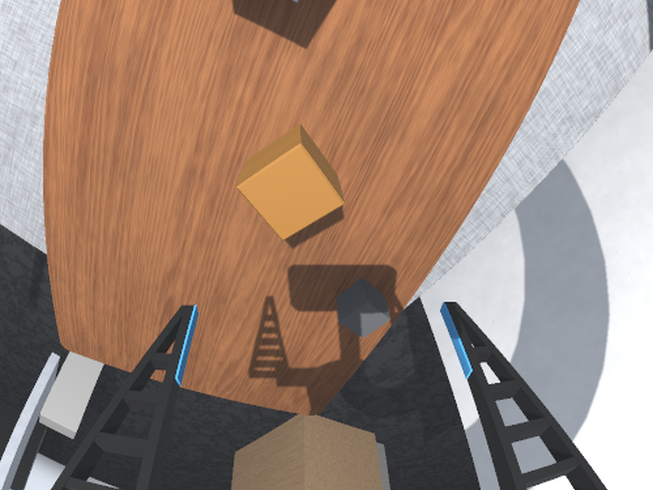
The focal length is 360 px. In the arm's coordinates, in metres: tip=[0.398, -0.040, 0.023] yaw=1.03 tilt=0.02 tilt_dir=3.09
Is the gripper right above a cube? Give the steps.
Cube: pixel (290, 183)
Spot straight below the gripper: (312, 190)
Offset right in the image ~ -0.011 m
Offset up in the image ~ 0.004 m
Image right, in the arm's axes = (cos(yaw), sin(yaw)) = (cos(1.03), sin(1.03)) = (0.515, 0.857)
Image up, in the arm's axes = (-sin(yaw), cos(yaw)) = (-0.857, 0.515)
Move = offset right * image right + offset up * image up = -0.011 * (0.515, 0.857) + 0.004 * (-0.857, 0.515) = (-0.009, -0.007) m
New position = tip + move = (0.398, -0.040) + (-0.009, -0.007) = (0.389, -0.047) m
Distance to move = sqrt((-0.009)**2 + (-0.007)**2) = 0.011 m
Lined up (within 0.02 m)? 0.011 < 0.02, so yes
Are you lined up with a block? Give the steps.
Block: pixel (362, 309)
Spot straight below the gripper: (312, 190)
Offset right in the image ~ 0.039 m
Offset up in the image ~ -0.100 m
Image right, in the arm's axes = (cos(yaw), sin(yaw)) = (cos(1.03), sin(1.03)) = (0.515, 0.857)
Image up, in the arm's axes = (-sin(yaw), cos(yaw)) = (-0.857, 0.515)
Move = offset right * image right + offset up * image up = 0.039 * (0.515, 0.857) + (-0.100) * (-0.857, 0.515) = (0.106, -0.018) m
New position = tip + move = (0.398, -0.040) + (0.106, -0.018) = (0.504, -0.058) m
Distance to move = sqrt(0.106**2 + (-0.018)**2) = 0.108 m
Lined up (within 0.02 m)? 0.108 >= 0.02, so no
